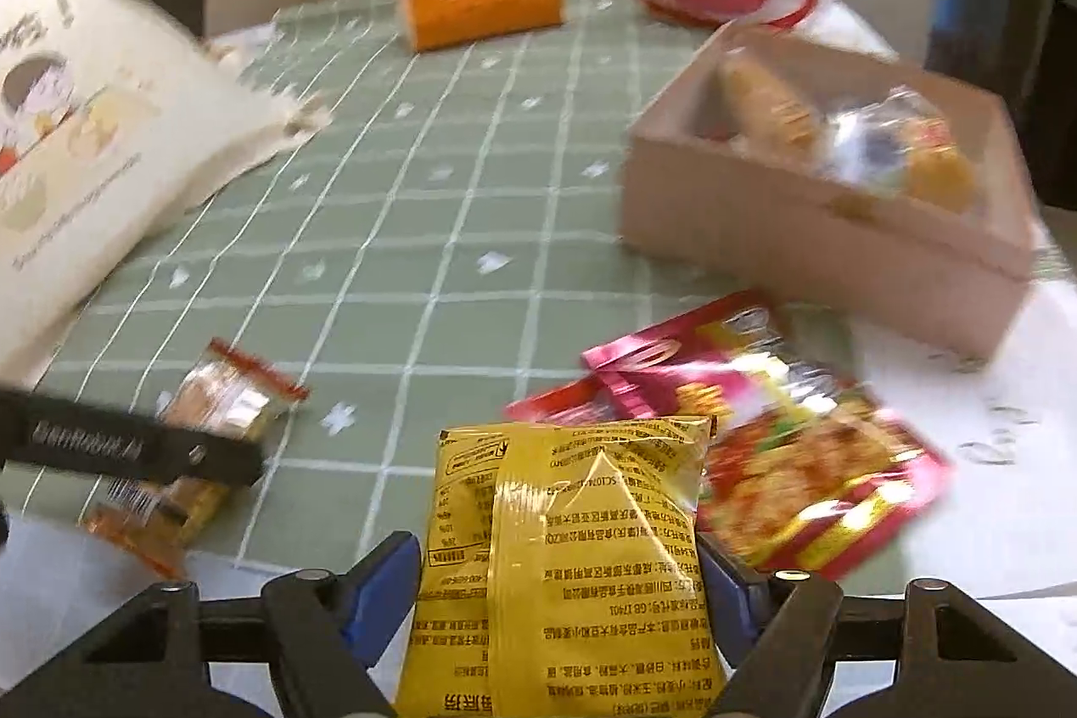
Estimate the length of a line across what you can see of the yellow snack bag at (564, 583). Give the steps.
Physical size: about 4.0 cm
Opposite edges: (488, 587), (700, 576)
Size in pixels = sqrt((700 - 488)^2 + (587 - 576)^2) = 212 px
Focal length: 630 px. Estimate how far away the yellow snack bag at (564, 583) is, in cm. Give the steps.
Depth = focal length * physical size / size in pixels = 630 * 4.0 / 212 = 11.9 cm
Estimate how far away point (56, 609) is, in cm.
20.3
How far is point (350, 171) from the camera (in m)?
0.395
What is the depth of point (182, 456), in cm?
16.9
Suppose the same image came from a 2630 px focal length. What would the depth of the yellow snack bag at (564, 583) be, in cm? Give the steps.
Depth = focal length * physical size / size in pixels = 2630 * 4.0 / 212 = 49.6 cm
